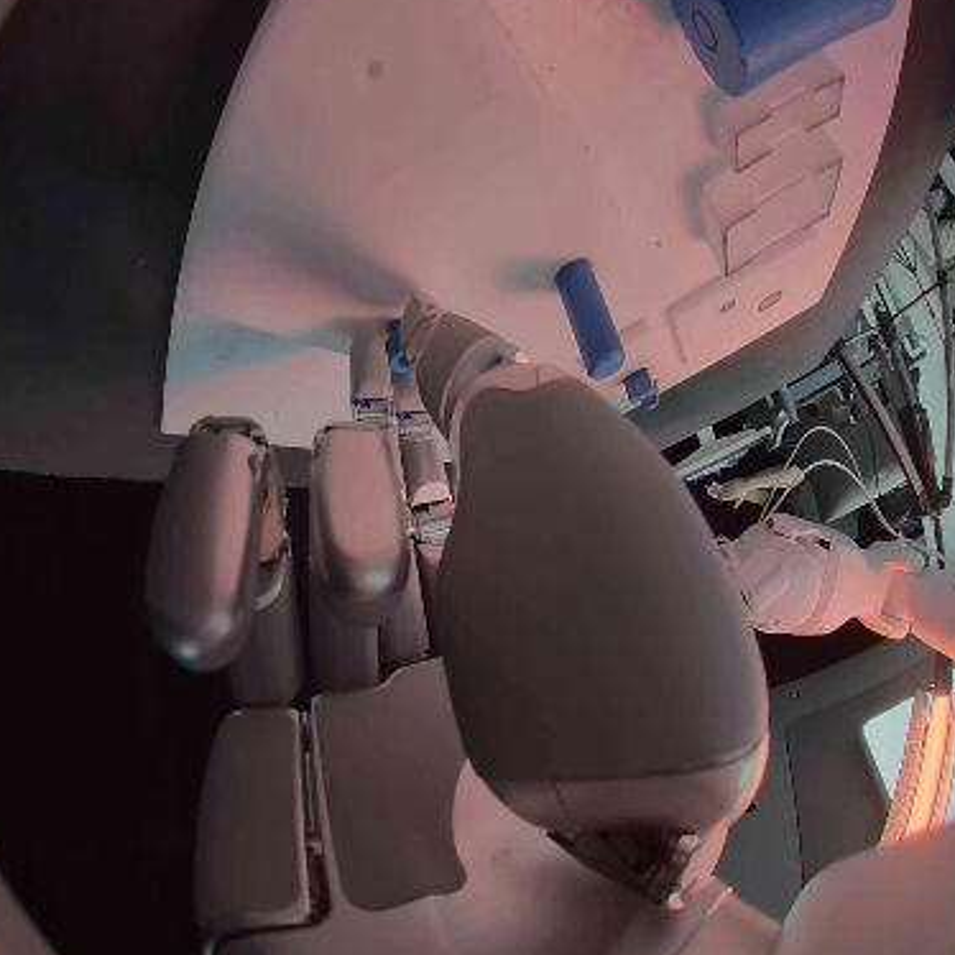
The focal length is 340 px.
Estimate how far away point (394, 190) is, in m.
0.092
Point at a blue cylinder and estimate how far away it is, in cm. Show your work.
Location: (591, 323)
Edges: (571, 264), (610, 375)
Size in the image = √((610 - 571)² + (375 - 264)²) = 118 px
Real size ≈ 4.1 cm
Depth = focal length × real size / size in the image = 340 × 4.1 / 118 = 11.8 cm
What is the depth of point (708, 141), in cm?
9.4
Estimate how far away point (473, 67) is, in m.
0.066
